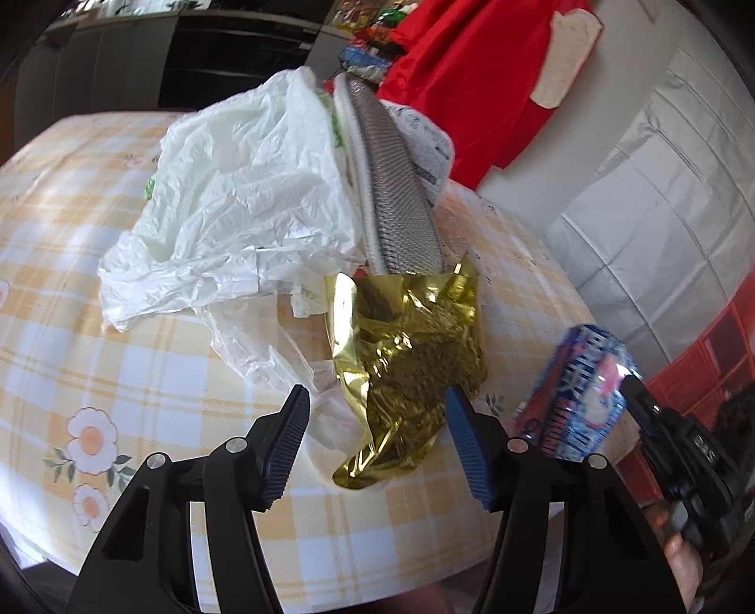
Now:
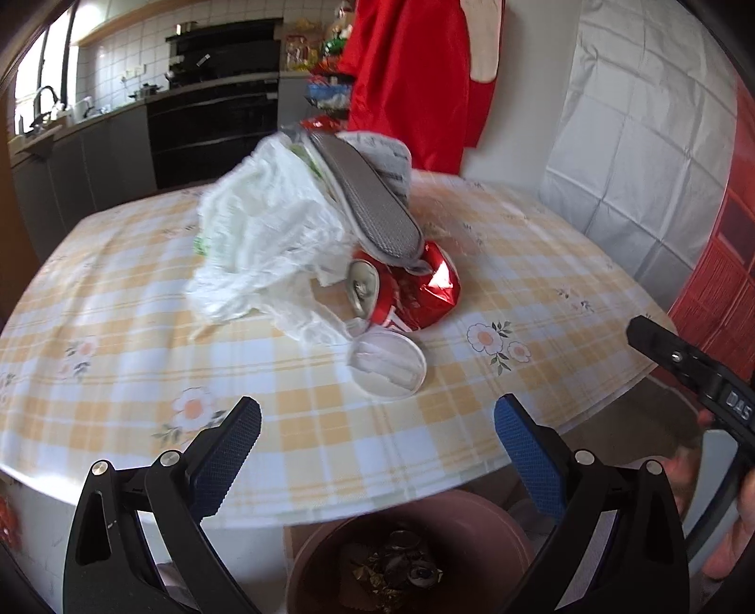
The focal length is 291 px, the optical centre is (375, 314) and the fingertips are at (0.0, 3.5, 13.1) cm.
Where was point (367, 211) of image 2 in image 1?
[394, 218]
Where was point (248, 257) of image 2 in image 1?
[189, 242]
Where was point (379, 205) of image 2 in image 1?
[409, 213]
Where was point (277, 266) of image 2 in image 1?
[226, 271]
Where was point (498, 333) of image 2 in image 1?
[491, 410]
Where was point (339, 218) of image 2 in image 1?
[352, 220]
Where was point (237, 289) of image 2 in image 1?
[150, 296]
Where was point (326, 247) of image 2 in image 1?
[317, 256]
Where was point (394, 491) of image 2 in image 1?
[340, 600]
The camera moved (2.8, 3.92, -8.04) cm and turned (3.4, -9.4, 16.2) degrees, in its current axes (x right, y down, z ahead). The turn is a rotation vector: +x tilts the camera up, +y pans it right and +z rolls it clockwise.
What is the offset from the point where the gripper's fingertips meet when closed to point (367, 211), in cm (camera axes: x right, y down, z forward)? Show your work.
Match in image 1: (394, 218)
Lens distortion: small
Corrected for the turn = (394, 218) rotated by (-3.4, 9.4, -16.2) degrees = (416, 227)
Disparity in x = 416 - 367 = 49 px
Pixels from centre = 416 - 375 = 41 px
Depth = (focal length * move right - pixels from centre * move ahead) / disparity = (291 * 2.8 - 41 * (-8.04)) / 49 = (814.8 - (-329.64)) / 49 = 1144.44 / 49 = 23.4 cm
Right of the camera ≈ -0.7 cm
Down from the camera ≈ -8.6 cm
Offset = (right, down, depth) - fingertips = (-0.7, -8.6, 23.4) - (0.0, 3.5, 13.1) = (-0.7, -12.1, 10.3) cm
Between the fingers? no
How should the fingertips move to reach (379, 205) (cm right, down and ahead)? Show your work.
Match in image 1: (409, 213)
Lens distortion: small
Corrected for the turn = (409, 213) rotated by (-3.4, 9.4, -16.2) degrees = (429, 217)
Disparity in x = 429 - 379 = 50 px
Pixels from centre = 429 - 375 = 54 px
Depth = (focal length * move right - pixels from centre * move ahead) / disparity = (291 * 2.8 - 54 * (-8.04)) / 50 = (814.8 - (-434.16)) / 50 = 1248.96 / 50 = 25.0 cm
Right of the camera ≈ 0.3 cm
Down from the camera ≈ -9.8 cm
Offset = (right, down, depth) - fingertips = (0.3, -9.8, 25.0) - (0.0, 3.5, 13.1) = (0.3, -13.3, 11.9) cm
Between the fingers? no
